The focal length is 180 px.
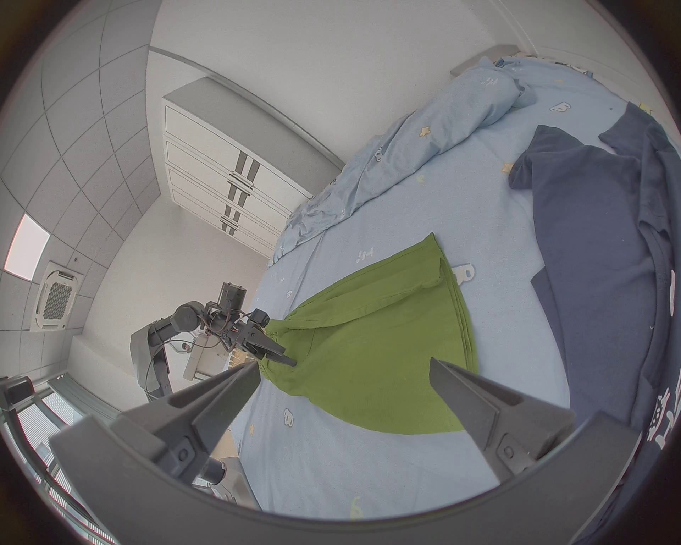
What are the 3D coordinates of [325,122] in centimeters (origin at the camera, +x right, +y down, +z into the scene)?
(-12.1, -122.0, 123.1)

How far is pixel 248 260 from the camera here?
117.97 inches

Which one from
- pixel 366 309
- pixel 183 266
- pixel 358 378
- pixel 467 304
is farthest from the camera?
pixel 183 266

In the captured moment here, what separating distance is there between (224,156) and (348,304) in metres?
1.585

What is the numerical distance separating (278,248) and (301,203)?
505mm

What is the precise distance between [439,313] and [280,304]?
64.0 centimetres

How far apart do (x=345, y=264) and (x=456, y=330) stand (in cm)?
33.0

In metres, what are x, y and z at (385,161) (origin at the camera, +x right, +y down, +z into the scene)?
(0.134, -0.331, 0.489)

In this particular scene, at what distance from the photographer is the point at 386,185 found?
49.7 centimetres

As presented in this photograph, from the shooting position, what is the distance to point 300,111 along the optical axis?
3.854 feet

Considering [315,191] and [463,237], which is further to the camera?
[315,191]

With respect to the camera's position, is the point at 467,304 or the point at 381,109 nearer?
the point at 467,304

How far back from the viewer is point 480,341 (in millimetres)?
162

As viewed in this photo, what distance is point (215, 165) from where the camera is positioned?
1.247 m

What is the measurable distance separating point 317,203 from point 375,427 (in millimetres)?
917

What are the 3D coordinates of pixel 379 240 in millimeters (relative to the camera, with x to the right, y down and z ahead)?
(89, -76, 410)

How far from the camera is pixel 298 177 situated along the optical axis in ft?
4.244

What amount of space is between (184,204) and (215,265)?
128.5 cm

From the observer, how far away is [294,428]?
0.304m

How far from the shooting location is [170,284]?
2.557 metres

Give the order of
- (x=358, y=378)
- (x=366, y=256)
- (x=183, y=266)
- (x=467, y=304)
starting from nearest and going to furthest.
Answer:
(x=467, y=304) → (x=358, y=378) → (x=366, y=256) → (x=183, y=266)

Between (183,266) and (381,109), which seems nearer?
(381,109)

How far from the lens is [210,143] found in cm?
104.8
